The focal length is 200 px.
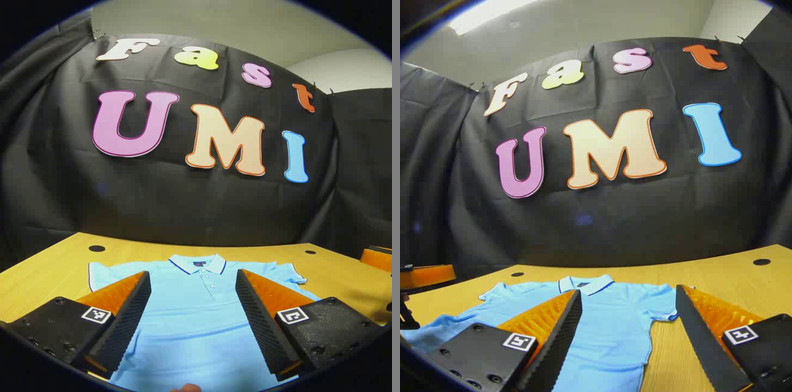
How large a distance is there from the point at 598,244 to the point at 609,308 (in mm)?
345

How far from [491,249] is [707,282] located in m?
0.88

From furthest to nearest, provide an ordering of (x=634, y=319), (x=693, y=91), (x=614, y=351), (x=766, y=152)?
1. (x=693, y=91)
2. (x=766, y=152)
3. (x=634, y=319)
4. (x=614, y=351)

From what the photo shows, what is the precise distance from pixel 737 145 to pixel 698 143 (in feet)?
0.52

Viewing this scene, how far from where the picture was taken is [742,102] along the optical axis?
0.53 m

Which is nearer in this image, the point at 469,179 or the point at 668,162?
the point at 668,162

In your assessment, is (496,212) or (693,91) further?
(496,212)

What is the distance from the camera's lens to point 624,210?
649mm

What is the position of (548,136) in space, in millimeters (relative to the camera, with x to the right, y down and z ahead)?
(-199, -276, 745)

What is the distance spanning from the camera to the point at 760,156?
508mm

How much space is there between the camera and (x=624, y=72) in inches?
27.94

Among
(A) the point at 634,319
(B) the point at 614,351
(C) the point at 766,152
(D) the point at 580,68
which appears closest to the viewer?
(B) the point at 614,351

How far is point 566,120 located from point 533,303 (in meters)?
0.73

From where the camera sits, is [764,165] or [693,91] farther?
[693,91]

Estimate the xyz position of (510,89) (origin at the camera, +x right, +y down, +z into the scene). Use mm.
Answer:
(-496, -655, 829)

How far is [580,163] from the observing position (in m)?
0.70

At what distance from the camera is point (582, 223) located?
2.271ft

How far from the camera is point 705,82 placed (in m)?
0.59

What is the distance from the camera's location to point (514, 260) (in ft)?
2.55

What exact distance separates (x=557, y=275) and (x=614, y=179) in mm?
431

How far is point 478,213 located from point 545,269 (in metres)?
0.45

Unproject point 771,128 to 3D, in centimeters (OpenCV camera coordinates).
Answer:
(68.8, -33.4, 49.1)

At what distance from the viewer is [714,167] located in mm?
567
